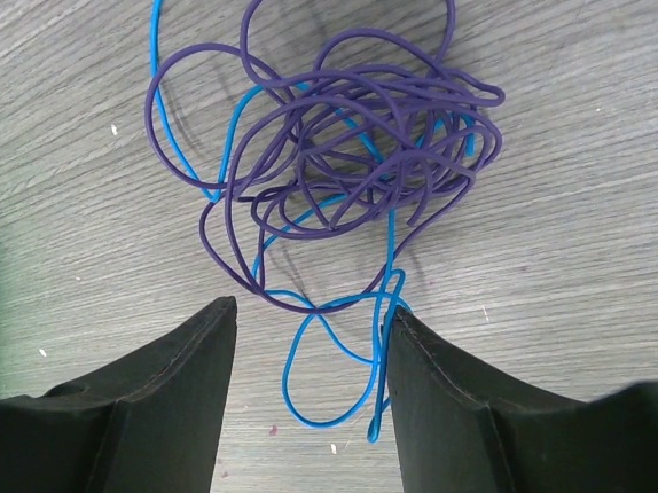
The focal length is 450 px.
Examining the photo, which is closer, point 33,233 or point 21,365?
point 33,233

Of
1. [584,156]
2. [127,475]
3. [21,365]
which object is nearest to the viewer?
[127,475]

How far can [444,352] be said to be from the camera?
0.321 ft

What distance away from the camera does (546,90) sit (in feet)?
0.428

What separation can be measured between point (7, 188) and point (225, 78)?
0.128 metres

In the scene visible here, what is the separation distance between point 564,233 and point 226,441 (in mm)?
222

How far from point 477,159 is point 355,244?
0.178ft

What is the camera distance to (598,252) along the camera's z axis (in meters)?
0.152

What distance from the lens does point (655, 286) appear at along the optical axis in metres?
0.153

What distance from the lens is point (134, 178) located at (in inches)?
7.12

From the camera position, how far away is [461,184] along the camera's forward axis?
144 mm

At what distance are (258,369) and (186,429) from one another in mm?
136

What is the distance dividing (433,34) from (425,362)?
0.093m

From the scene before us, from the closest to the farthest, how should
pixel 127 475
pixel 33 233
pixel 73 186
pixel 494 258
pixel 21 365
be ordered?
pixel 127 475 < pixel 494 258 < pixel 73 186 < pixel 33 233 < pixel 21 365

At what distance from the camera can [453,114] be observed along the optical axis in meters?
0.132

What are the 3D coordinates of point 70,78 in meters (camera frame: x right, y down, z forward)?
(-0.096, -0.062, 0.164)

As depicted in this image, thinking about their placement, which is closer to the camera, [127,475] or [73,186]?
[127,475]

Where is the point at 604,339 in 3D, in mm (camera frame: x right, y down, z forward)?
(103, 35, 169)

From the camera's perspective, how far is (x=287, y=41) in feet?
0.459

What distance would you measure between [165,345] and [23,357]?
0.241 meters

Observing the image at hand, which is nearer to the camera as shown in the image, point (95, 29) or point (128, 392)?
point (128, 392)

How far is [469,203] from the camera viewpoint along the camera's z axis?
15.4 cm

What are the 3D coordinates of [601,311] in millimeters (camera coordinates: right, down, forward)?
(98, 23, 163)
